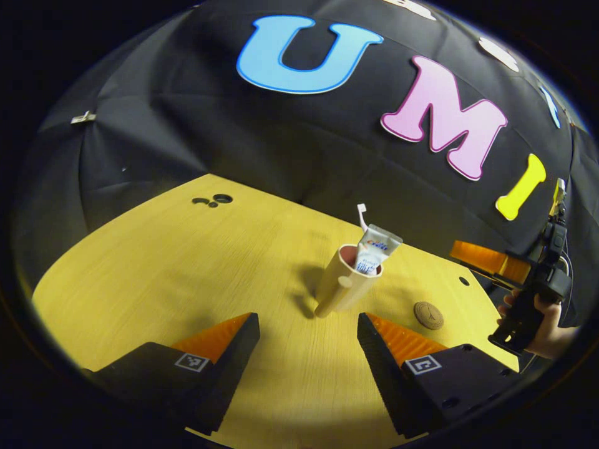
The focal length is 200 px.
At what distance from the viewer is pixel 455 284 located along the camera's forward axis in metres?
0.474

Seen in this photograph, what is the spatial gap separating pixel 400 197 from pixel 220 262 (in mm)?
490

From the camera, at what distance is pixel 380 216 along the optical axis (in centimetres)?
56.1

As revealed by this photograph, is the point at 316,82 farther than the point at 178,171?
No

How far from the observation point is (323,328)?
0.850ft

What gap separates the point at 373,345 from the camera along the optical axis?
0.097m

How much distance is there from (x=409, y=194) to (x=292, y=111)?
40.2 centimetres

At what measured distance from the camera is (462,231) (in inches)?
19.63

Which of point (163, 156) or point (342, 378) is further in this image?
point (163, 156)

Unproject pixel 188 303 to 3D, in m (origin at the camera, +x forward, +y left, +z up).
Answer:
(0.227, 0.156, -0.122)

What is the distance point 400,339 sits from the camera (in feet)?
0.304

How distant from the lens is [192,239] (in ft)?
1.126

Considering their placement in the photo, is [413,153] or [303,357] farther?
[413,153]

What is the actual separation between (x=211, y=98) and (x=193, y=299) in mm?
572

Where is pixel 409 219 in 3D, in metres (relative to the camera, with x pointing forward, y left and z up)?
(0.543, -0.332, 0.020)

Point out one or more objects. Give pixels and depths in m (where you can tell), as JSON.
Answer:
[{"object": "round brown coaster", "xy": [428, 315], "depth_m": 0.326}, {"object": "toothpaste tube", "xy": [375, 249], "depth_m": 0.241}, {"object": "white toothbrush", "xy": [361, 210]}, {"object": "beige cup", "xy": [342, 284], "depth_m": 0.225}, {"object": "wooden desktop", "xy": [162, 280], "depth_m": 0.238}]

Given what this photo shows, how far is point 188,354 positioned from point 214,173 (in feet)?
2.034

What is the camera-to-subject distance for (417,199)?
49.7 cm
